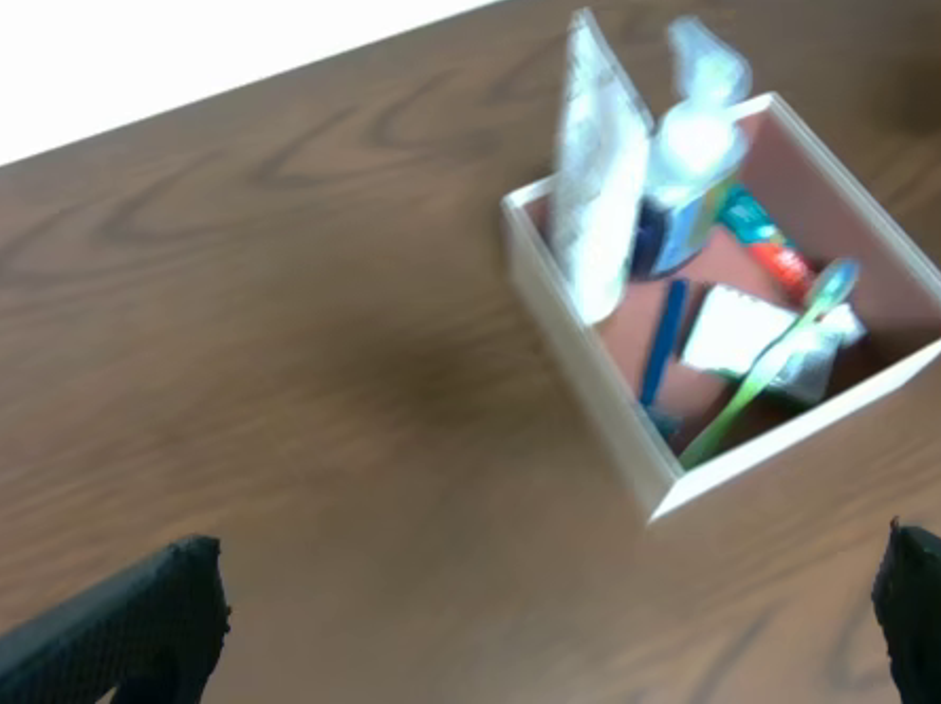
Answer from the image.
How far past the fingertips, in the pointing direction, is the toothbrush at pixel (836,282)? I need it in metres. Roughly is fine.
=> In the pointing direction, the distance still to close between the jaws and the toothbrush at pixel (836,282) is 0.32 m.
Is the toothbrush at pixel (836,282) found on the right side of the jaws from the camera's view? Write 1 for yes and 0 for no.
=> 1
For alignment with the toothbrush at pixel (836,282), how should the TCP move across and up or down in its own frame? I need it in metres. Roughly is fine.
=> The alignment correction needed for the toothbrush at pixel (836,282) in the gripper's own frame is 0.18 m to the right and 0.09 m down.
